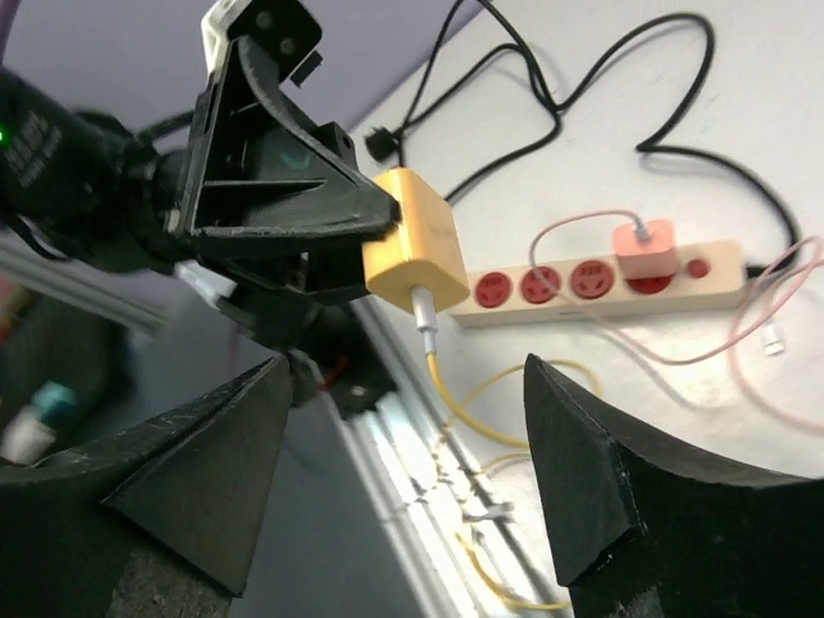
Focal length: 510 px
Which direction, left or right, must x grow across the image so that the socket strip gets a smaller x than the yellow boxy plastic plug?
left

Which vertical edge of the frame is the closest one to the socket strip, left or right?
right

